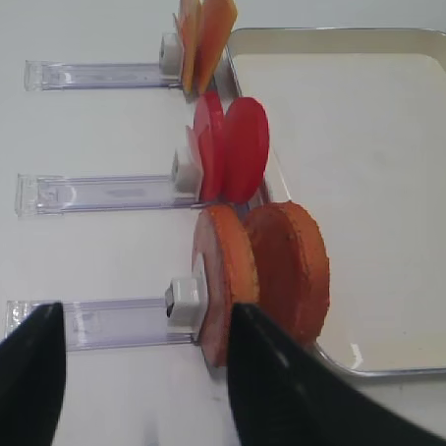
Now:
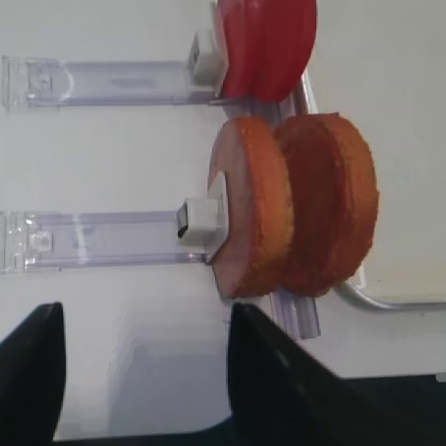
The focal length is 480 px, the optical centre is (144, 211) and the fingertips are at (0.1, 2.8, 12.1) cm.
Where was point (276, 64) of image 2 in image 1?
[240, 170]
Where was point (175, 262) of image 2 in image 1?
[166, 343]
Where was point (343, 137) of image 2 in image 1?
[294, 216]
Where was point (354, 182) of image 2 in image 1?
[306, 249]
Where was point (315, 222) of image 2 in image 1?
[281, 290]
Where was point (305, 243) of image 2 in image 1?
[275, 311]
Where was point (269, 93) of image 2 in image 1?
[238, 195]
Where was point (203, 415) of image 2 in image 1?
out of view
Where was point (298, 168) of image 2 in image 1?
[263, 248]
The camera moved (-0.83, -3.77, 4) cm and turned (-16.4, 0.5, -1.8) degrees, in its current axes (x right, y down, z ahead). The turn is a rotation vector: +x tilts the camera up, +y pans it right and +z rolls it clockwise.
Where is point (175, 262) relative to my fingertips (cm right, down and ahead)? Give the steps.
Same point in image 1: (166, 343)
Lens distortion: small
Without the rotation = (166, 343) rotated by (16.4, -0.5, 1.8) degrees = (159, 203)
Shift in y = 203 − 262 = -59 px
Pixels from centre = 203 − 211 = -8 px
Depth = (focal length × move down − pixels from centre × move ahead) ÷ shift = (480 × (-3.77) − (-8) × 4) ÷ (-59) = (-1809.6 − (-32)) ÷ (-59) = -1777.6 ÷ (-59) = 30.1 cm
Right of the camera = (x − centre x) × depth ÷ focal length = (175 − 144) × 30.1 ÷ 480 = 1.9 cm
Down from the camera = (y − centre y) × depth ÷ focal length = (262 − 211) × 30.1 ÷ 480 = 3.2 cm
From the fingertips = (right, down, depth) − fingertips = (1.9, 3.2, 30.1) − (0.1, 2.8, 12.1) = (1.8, 0.4, 18.0) cm
Between the fingers? no
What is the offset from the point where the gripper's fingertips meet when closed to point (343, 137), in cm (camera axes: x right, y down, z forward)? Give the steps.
Same point in image 1: (294, 216)
Lens distortion: small
Without the rotation = (294, 216) rotated by (16.4, -0.5, 1.8) degrees = (297, 80)
Shift in y = 80 − 137 = -57 px
Pixels from centre = 80 − 211 = -131 px
Depth = (focal length × move down − pixels from centre × move ahead) ÷ shift = (480 × (-3.77) − (-131) × 4) ÷ (-57) = (-1809.6 − (-524)) ÷ (-57) = -1285.6 ÷ (-57) = 22.6 cm
Right of the camera = (x − centre x) × depth ÷ focal length = (343 − 144) × 22.6 ÷ 480 = 9.4 cm
Down from the camera = (y − centre y) × depth ÷ focal length = (137 − 211) × 22.6 ÷ 480 = -3.5 cm
From the fingertips = (right, down, depth) − fingertips = (9.4, -3.5, 22.6) − (0.1, 2.8, 12.1) = (9.3, -6.3, 10.5) cm
Between the fingers? no
